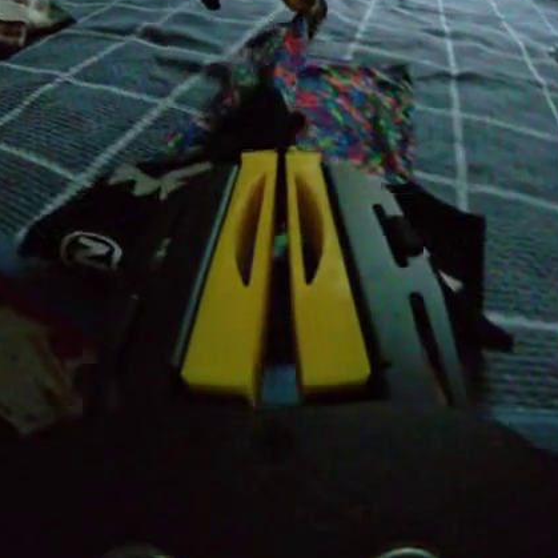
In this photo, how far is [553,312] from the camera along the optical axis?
360 mm

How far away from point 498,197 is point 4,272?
60.3cm

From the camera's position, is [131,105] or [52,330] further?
[131,105]

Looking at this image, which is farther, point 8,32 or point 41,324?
point 8,32

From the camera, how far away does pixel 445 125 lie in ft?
1.801

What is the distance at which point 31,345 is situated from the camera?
316mm

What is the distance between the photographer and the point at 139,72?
1.905ft

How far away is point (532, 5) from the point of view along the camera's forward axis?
1.101 metres

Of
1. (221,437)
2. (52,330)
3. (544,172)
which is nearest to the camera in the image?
(221,437)

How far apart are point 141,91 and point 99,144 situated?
0.497 ft

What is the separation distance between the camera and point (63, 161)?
1.438 feet

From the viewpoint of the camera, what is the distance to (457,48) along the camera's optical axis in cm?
75.1

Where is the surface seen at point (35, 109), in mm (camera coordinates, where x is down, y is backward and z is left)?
(-247, -500, 410)

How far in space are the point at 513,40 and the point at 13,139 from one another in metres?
1.252

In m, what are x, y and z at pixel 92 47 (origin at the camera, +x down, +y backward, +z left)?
(-0.462, -0.637, 0.414)

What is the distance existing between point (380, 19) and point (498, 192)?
714 mm

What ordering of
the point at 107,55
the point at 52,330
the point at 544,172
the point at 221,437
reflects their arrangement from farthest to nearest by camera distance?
the point at 107,55 → the point at 544,172 → the point at 52,330 → the point at 221,437

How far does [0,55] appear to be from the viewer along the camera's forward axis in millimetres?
612

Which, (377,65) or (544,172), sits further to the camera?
(377,65)

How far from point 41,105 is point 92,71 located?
13.6 centimetres

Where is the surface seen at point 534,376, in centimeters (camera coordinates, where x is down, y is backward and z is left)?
(11.3, -32.5, -24.5)

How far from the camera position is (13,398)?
0.307 meters

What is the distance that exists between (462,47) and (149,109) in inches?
31.14
